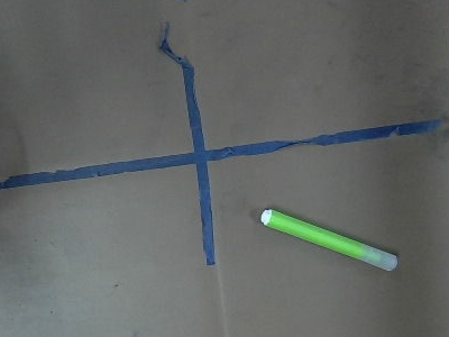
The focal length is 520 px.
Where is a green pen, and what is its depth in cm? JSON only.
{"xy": [275, 220], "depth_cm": 47.4}
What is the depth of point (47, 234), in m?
0.484
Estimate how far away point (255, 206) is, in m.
0.483
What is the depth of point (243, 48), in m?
0.458
